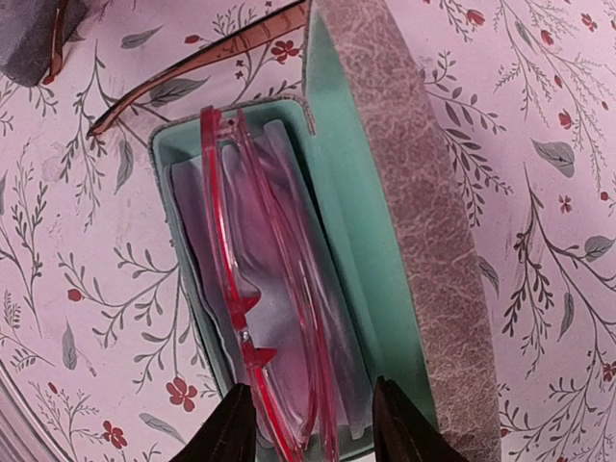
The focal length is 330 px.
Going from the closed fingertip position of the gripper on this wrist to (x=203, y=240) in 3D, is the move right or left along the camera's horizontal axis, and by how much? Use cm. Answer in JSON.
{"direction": "left", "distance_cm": 4.2}

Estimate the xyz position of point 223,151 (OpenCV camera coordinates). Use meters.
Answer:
(-0.032, -0.029, 0.119)

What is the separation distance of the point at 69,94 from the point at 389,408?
0.698 ft

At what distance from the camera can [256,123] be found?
12.6 cm

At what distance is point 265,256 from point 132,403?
0.12m

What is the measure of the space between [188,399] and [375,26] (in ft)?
0.56

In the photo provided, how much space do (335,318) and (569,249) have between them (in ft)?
0.45

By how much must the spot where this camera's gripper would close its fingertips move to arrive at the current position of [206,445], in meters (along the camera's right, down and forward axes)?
(-0.024, -0.004, -0.033)

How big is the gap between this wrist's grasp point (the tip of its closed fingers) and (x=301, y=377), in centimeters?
1.7

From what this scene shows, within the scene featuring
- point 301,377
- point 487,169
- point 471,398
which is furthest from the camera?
point 487,169

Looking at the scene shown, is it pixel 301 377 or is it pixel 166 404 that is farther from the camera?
pixel 166 404

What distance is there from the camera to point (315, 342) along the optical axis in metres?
0.11

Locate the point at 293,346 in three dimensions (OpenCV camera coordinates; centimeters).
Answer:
(-0.6, 4.2, 11.2)

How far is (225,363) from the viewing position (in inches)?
4.73

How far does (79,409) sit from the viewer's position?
0.466 feet

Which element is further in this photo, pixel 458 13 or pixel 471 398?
pixel 458 13

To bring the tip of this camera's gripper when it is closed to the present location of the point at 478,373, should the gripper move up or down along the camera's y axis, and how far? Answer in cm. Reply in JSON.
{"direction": "up", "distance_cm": 2.0}

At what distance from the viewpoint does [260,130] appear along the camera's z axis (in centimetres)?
12.5

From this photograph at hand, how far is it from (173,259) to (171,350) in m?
0.04

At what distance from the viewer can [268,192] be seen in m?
0.12

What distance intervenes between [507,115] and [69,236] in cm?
23.8

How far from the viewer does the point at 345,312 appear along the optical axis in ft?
0.38

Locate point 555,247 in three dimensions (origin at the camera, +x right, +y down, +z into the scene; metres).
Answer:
(0.131, 0.010, 0.141)

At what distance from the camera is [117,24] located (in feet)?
0.47

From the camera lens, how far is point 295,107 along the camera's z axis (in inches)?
4.96

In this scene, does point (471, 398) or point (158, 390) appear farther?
point (158, 390)

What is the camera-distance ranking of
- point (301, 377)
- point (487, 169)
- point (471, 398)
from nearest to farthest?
1. point (471, 398)
2. point (301, 377)
3. point (487, 169)
